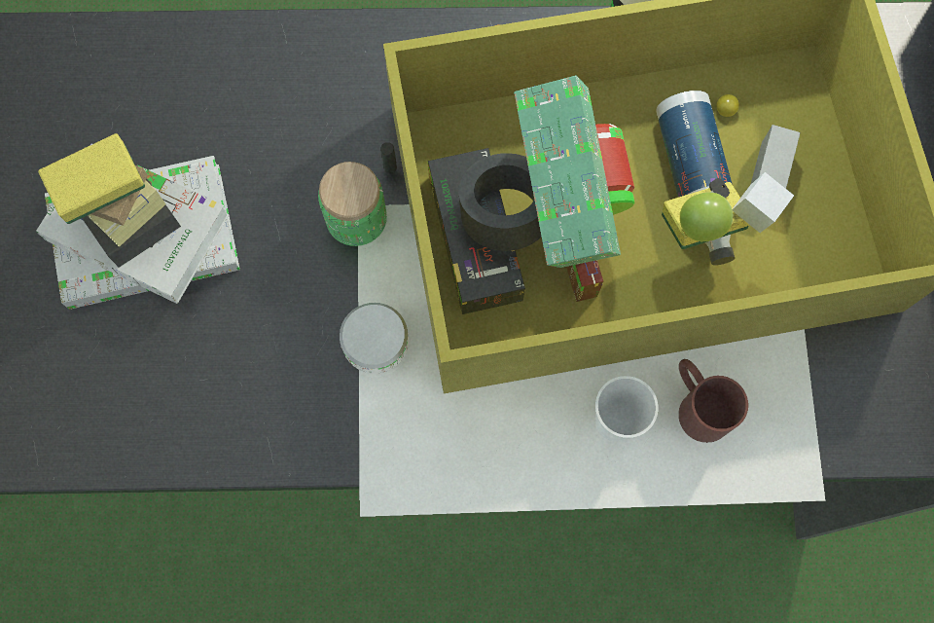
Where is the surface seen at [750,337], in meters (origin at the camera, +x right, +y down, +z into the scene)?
(0.358, 0.033, 1.387)

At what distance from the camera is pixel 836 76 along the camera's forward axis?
4.785ft

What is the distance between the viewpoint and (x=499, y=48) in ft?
4.450

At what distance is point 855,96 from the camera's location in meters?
1.411

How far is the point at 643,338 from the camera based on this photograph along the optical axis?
1.281 metres

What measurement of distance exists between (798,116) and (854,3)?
169mm

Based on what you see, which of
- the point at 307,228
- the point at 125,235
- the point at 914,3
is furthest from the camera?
the point at 914,3

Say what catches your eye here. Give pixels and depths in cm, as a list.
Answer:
- block (763,202): 128.7 cm
- box (566,172): 122.8 cm

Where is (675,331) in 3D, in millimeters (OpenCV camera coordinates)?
(243, 23, 1277)

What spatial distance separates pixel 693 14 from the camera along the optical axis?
1.363 m

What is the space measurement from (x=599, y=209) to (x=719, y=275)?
0.277m

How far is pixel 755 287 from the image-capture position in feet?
4.636

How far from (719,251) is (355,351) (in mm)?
471

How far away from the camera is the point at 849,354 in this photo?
139.3cm

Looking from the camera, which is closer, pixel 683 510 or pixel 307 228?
pixel 307 228

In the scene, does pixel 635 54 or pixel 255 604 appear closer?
pixel 635 54

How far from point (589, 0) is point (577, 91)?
141.4 cm

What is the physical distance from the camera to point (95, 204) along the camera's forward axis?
4.071ft
